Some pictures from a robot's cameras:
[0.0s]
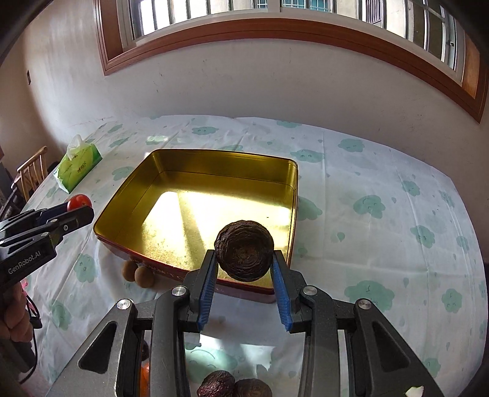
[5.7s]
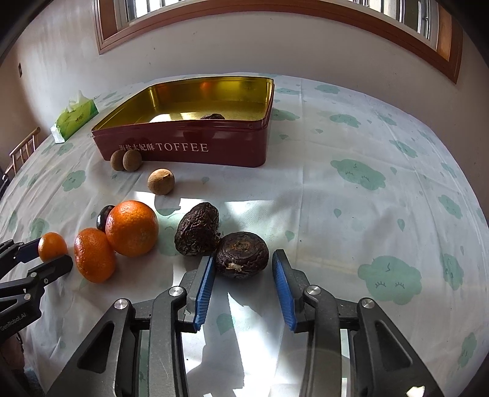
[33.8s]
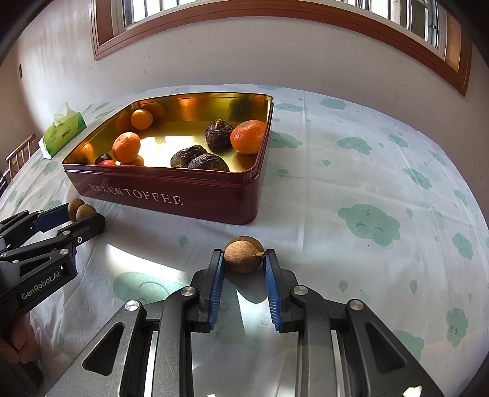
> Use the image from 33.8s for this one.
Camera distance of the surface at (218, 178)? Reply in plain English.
Looks like 0.116 meters.
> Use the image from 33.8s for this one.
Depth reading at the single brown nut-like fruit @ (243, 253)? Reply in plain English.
The depth is 0.110 meters.
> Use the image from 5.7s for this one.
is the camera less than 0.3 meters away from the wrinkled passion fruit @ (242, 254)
Yes
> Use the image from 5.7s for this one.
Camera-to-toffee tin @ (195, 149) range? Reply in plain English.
0.176 meters.
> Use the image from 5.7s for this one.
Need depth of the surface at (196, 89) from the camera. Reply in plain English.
The surface at (196, 89) sits about 0.282 meters away.
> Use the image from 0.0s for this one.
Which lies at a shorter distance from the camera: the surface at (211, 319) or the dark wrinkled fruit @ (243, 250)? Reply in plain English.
Looks like the dark wrinkled fruit @ (243, 250).
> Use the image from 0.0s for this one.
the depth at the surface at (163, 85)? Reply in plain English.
Roughly 0.555 meters.
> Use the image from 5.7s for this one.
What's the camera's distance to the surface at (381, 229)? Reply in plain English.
That's 0.137 meters.
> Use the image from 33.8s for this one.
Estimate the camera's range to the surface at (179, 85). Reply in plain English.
Close to 0.556 meters.
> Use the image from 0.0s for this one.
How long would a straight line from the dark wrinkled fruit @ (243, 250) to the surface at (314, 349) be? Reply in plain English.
About 0.072 meters.
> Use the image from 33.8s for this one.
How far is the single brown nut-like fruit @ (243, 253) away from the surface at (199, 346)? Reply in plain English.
0.067 meters
